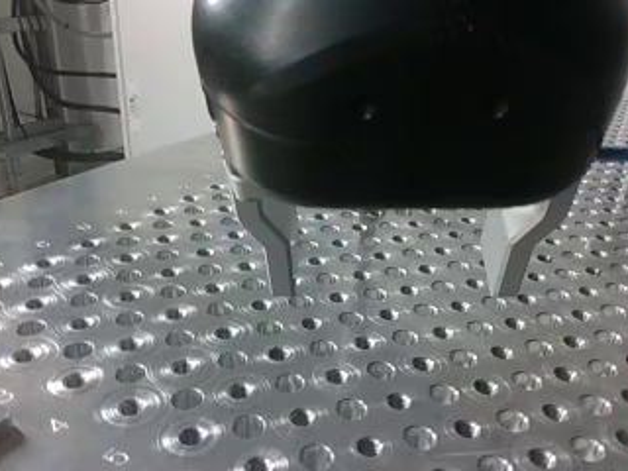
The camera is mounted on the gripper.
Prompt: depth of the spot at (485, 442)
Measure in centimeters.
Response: 15.4

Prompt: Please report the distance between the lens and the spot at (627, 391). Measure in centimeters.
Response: 17.6

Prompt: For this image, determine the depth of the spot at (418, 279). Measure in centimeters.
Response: 23.0

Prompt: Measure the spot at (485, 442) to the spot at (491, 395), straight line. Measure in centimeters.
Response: 2.0

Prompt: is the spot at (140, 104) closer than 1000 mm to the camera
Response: nope

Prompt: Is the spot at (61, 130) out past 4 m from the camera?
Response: nope

